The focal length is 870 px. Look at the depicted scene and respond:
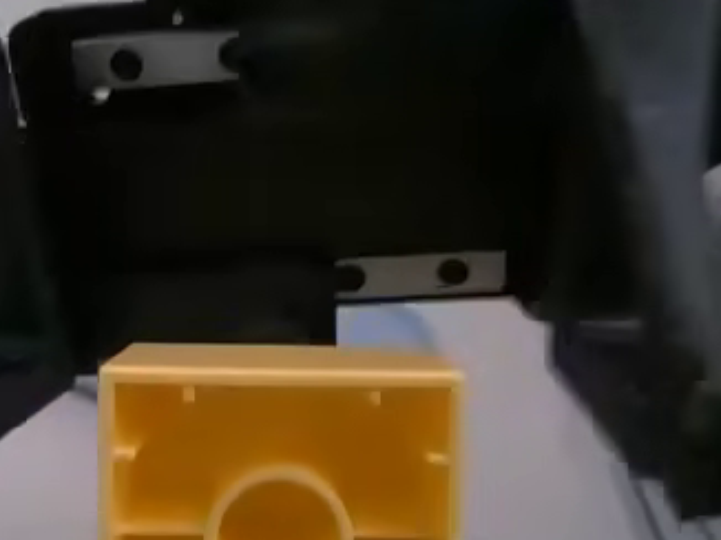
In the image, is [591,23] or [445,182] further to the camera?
[445,182]

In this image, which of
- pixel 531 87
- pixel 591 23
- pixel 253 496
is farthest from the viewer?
pixel 531 87

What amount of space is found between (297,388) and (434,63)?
8.4 centimetres

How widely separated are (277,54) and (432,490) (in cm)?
8.9

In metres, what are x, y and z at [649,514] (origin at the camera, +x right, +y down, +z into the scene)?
(0.193, 0.165, 0.603)

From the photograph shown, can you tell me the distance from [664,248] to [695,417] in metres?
0.020

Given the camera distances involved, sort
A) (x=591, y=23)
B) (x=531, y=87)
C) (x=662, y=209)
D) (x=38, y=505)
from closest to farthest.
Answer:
1. (x=662, y=209)
2. (x=591, y=23)
3. (x=531, y=87)
4. (x=38, y=505)

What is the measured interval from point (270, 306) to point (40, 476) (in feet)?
0.992

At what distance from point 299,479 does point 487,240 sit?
9.4 centimetres

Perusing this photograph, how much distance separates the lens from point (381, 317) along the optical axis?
0.715m

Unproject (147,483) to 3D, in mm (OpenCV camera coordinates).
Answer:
(-20, 20, 77)

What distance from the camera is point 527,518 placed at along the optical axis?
22.12 inches

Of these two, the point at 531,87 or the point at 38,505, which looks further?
the point at 38,505

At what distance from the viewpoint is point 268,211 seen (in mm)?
157

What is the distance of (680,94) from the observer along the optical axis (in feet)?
0.377

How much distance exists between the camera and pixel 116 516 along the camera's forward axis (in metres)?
0.075

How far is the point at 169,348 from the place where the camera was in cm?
8.6

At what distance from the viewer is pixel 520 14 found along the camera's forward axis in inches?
5.64

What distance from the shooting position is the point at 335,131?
0.500 ft

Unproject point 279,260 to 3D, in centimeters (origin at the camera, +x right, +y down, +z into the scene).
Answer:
(-1.5, -0.2, 16.0)

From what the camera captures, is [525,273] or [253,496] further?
[525,273]

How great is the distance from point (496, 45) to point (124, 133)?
0.214 feet

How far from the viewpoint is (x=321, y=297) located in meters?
0.160
